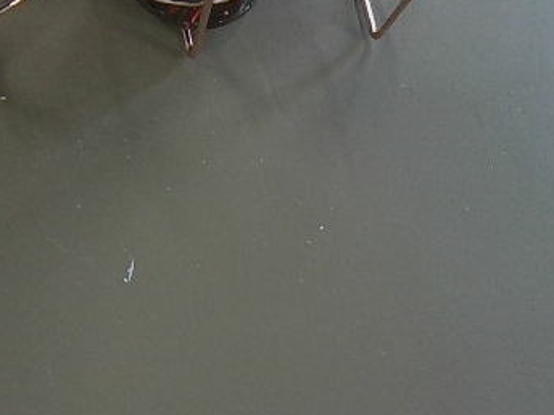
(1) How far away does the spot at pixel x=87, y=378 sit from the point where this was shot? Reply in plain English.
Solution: The range from the camera to the spot at pixel x=87, y=378 is 30.5 cm.
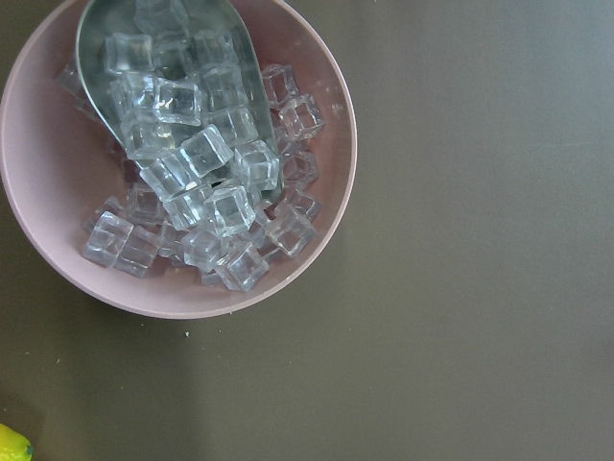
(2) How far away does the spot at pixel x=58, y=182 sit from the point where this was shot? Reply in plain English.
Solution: The range from the camera to the spot at pixel x=58, y=182 is 28.0 cm.
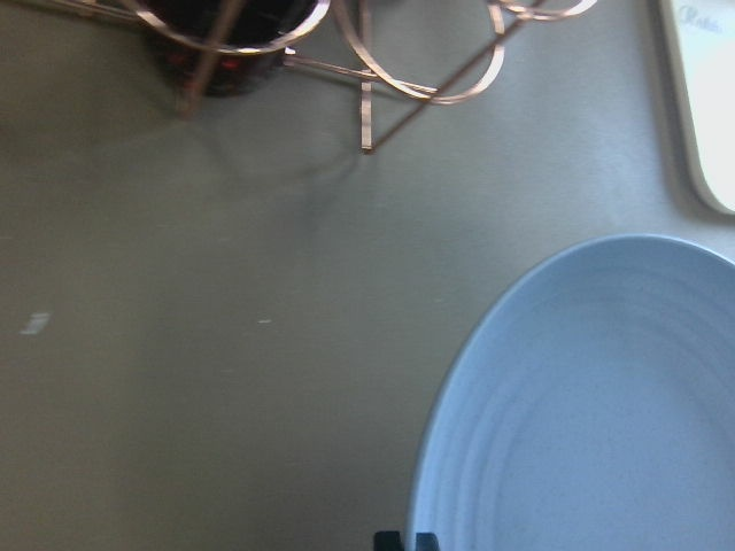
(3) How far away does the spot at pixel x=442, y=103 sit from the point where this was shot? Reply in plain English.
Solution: The range from the camera to the spot at pixel x=442, y=103 is 29.0 cm.
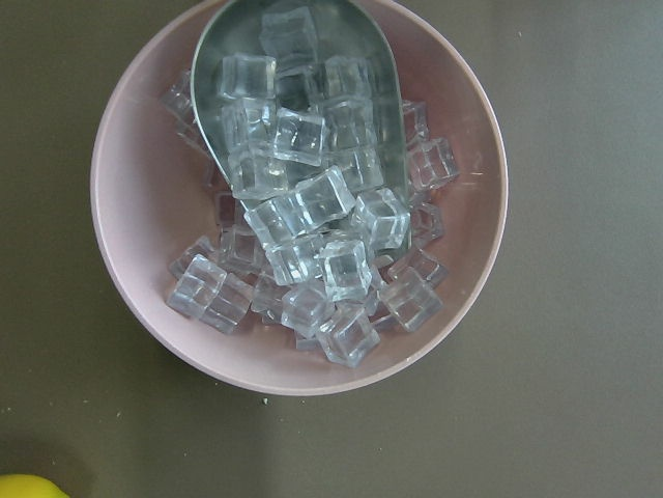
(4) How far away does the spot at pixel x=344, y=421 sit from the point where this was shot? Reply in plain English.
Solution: The range from the camera to the spot at pixel x=344, y=421 is 32.6 cm.
